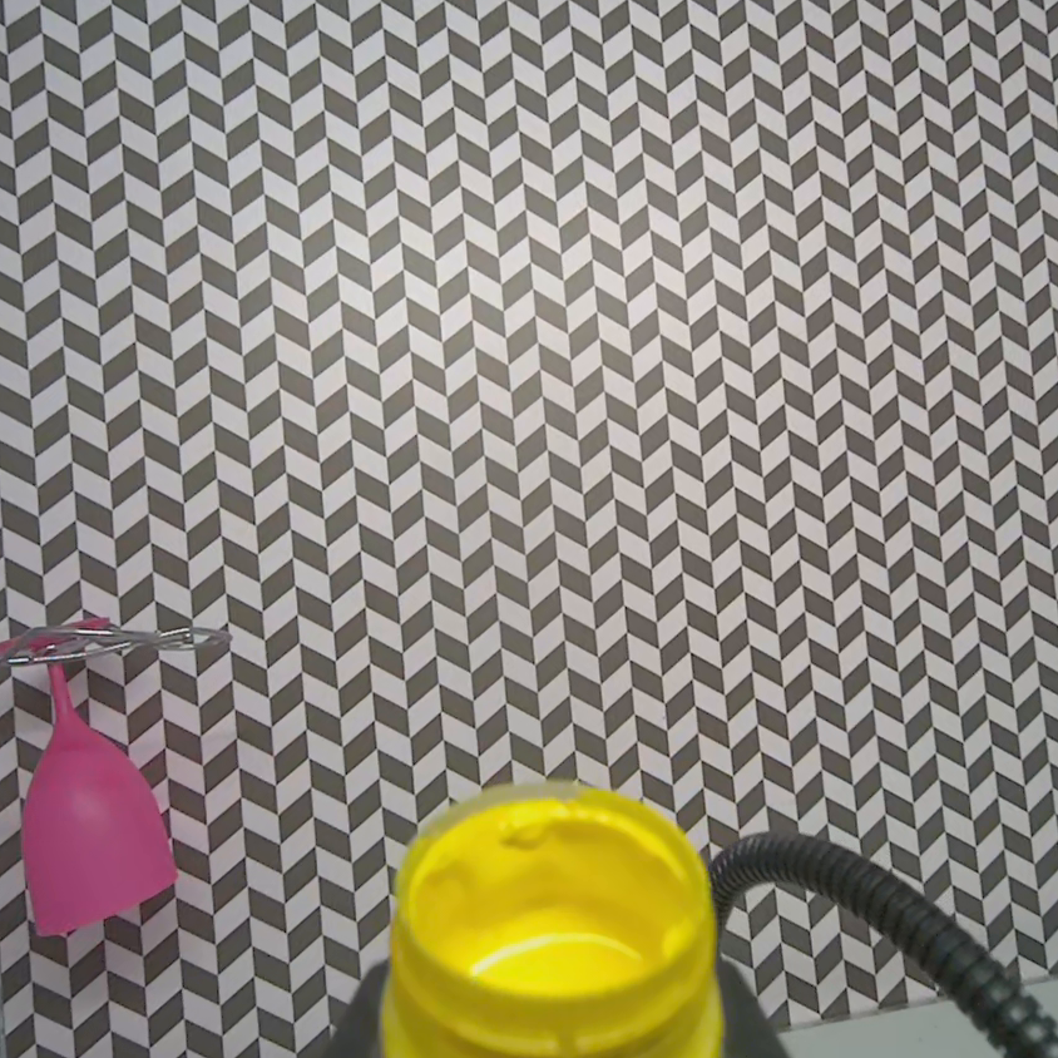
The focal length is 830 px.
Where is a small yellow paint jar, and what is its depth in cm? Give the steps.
Position in the image: (550, 1010)
Endpoints: (386, 993), (717, 993)
Size in the image = 717 - 386 = 331 px
Actual size: about 2.9 cm
Depth = focal length * actual size / size in the image = 830 * 2.9 / 331 = 7.3 cm
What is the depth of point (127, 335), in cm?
59.1
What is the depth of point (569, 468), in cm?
63.6
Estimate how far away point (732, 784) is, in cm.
64.8
